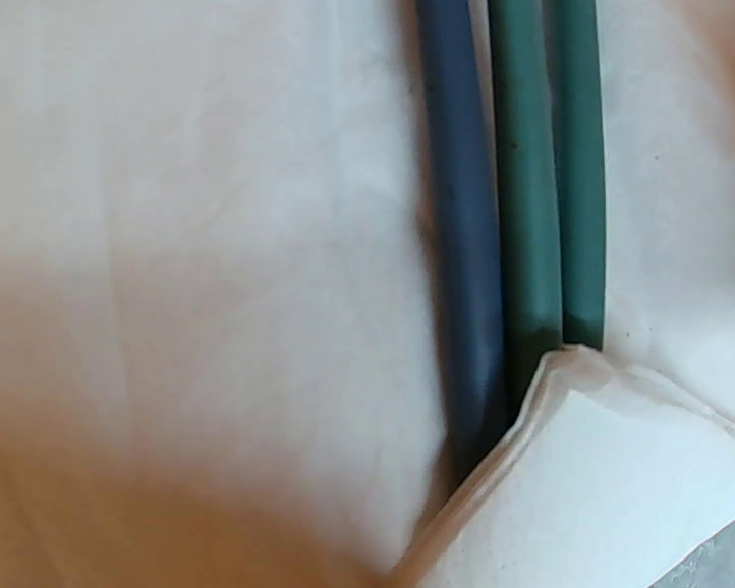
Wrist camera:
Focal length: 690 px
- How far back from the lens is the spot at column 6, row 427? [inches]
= 2.6
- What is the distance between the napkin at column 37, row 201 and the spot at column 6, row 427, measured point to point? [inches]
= 1.0
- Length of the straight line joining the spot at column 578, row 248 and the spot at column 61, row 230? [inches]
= 2.7
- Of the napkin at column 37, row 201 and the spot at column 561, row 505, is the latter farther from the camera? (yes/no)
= yes
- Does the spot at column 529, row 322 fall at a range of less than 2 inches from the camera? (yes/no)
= no
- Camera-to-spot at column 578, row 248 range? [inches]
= 3.8
